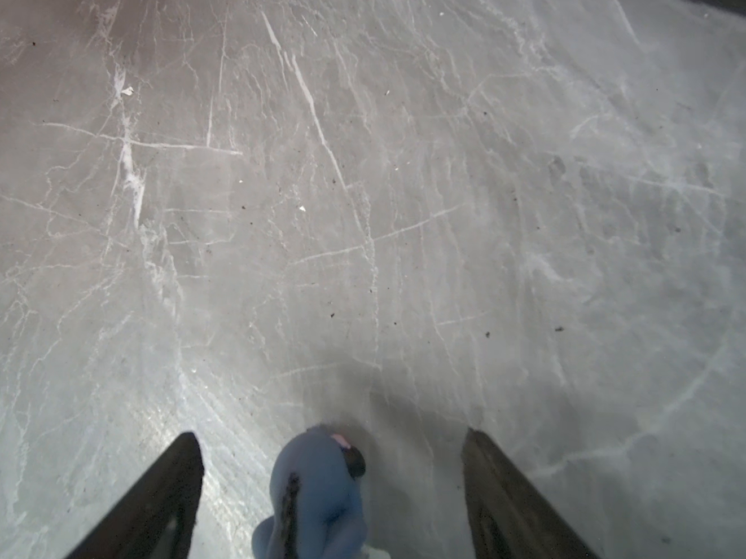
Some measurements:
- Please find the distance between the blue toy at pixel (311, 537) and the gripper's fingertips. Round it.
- 3 cm
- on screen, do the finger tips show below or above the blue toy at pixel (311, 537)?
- above
